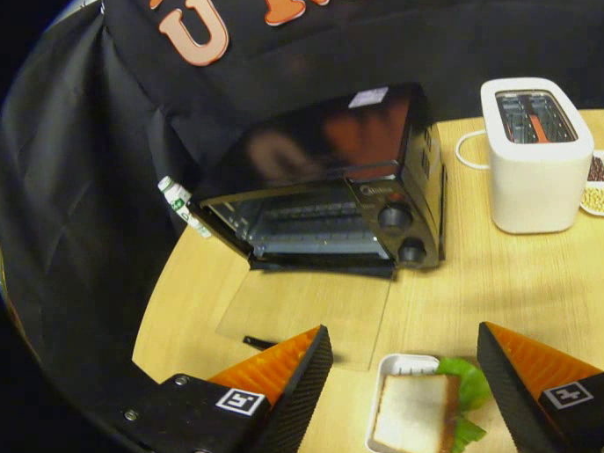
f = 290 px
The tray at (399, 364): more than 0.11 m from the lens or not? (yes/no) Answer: yes
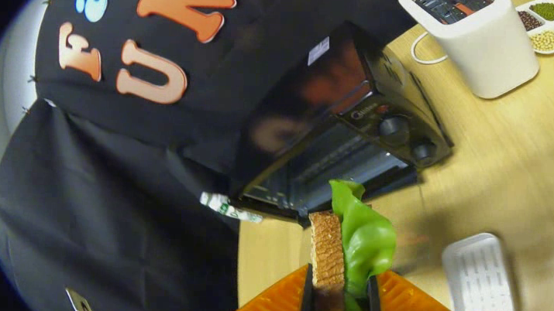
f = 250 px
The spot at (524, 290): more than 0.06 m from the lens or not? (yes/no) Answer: yes
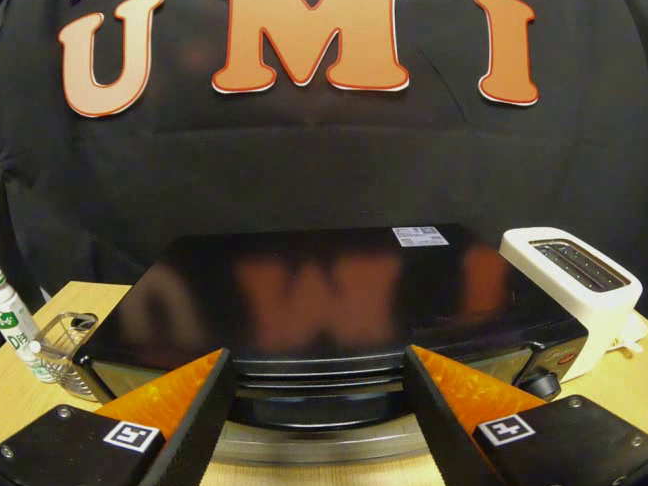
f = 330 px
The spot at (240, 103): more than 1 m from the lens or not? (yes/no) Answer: no
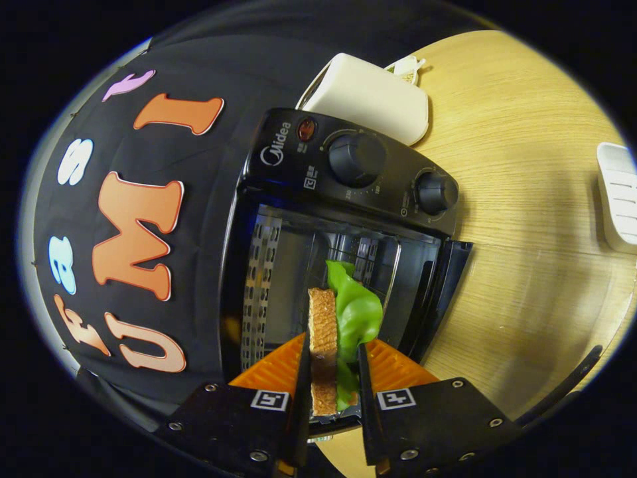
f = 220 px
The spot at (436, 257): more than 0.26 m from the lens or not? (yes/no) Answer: no
